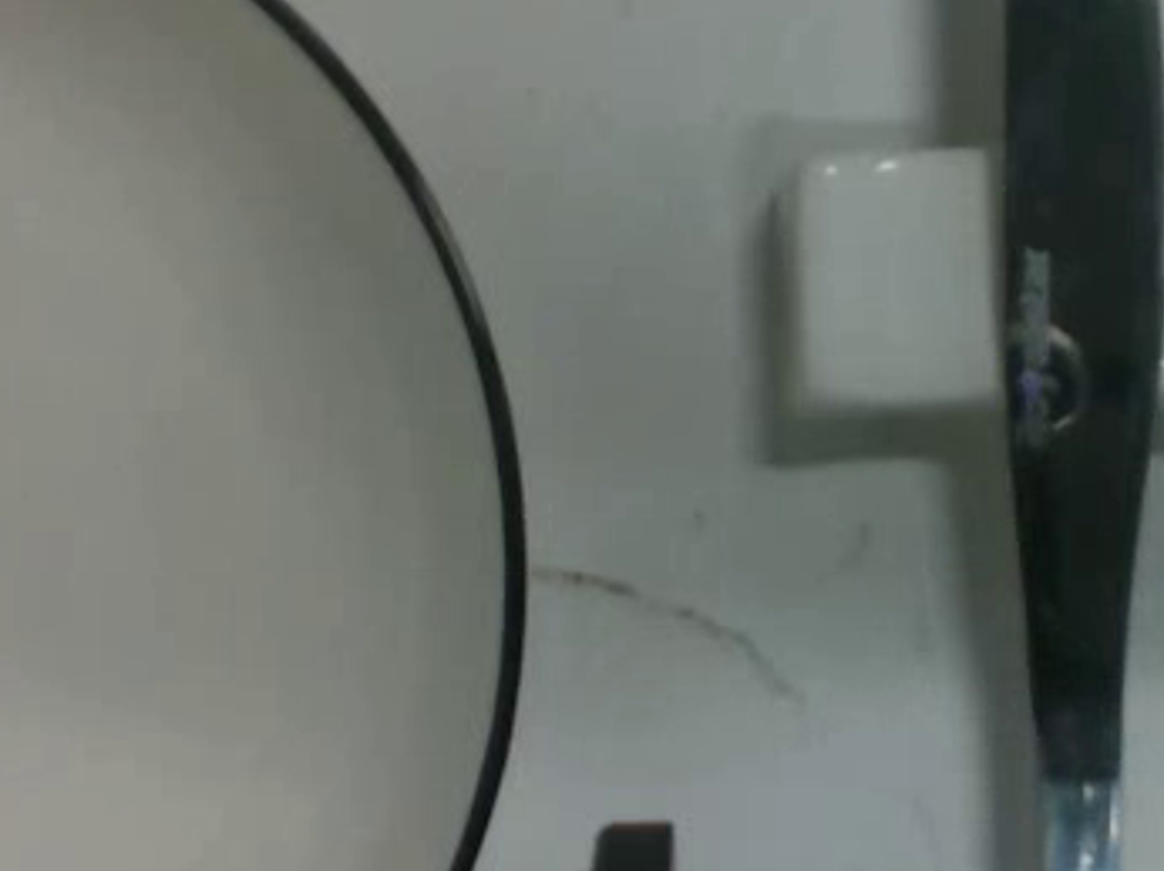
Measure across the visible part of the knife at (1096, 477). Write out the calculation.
Actual size ~ 1.5 cm
Opposite edges: (1014, 477), (1142, 477)
Apparent size = 1142 - 1014 = 128 px
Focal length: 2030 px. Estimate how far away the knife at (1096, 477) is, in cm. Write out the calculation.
Distance = focal length * actual size / apparent size = 2030 * 1.5 / 128 = 23.8 cm
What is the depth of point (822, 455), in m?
0.250
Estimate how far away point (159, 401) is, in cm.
24.9
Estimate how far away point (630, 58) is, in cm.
25.3
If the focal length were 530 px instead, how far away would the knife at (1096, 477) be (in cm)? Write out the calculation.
Distance = focal length * actual size / apparent size = 530 * 1.5 / 128 = 6.2 cm
